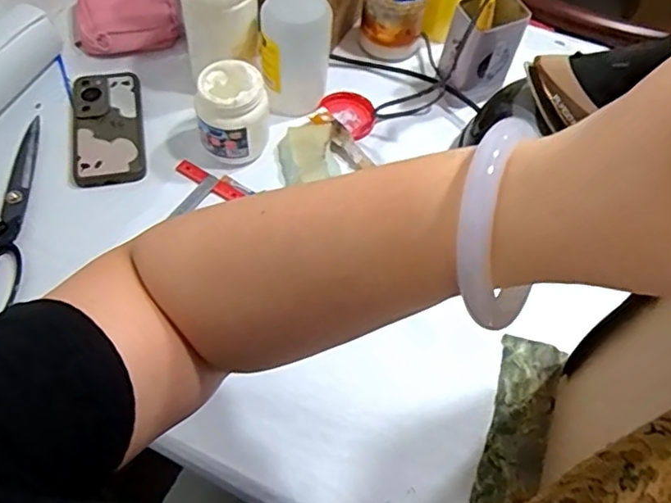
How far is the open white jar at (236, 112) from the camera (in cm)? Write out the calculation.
Edge pixels: (231, 59), (231, 165)
Physical size across the line of sight ≈ 11.8 cm
Size in the image = 165 - 59 = 106 px
Focal length ≈ 580 px
Distance from the camera = focal length · physical size / size in the image = 580 · 11.8 / 106 = 64.6 cm
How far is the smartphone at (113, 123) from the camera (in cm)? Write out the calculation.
Edge pixels: (108, 73), (108, 185)
Physical size across the line of sight ≈ 13.2 cm
Size in the image = 185 - 73 = 112 px
Distance from the camera = focal length · physical size / size in the image = 580 · 13.2 / 112 = 68.4 cm
